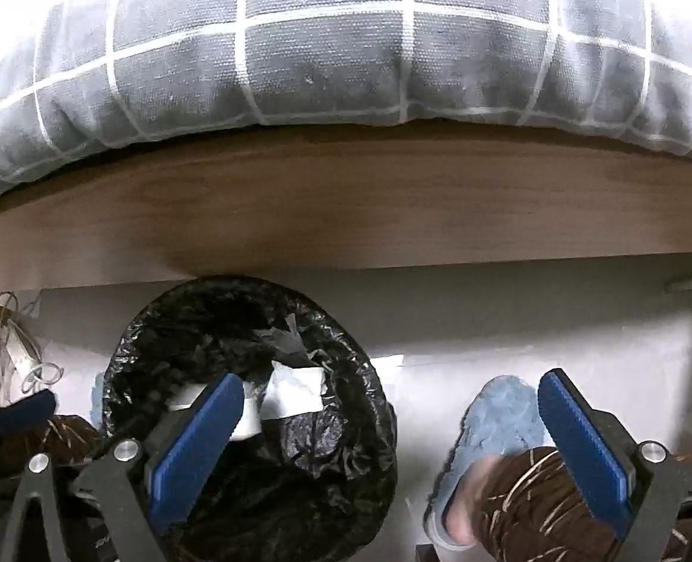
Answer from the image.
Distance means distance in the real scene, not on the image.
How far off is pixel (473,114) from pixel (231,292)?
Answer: approx 25.5 centimeters
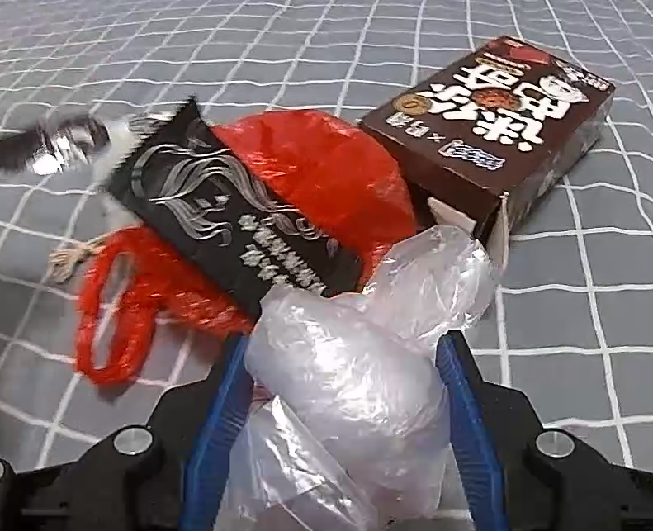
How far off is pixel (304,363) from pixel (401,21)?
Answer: approx 44.6 centimeters
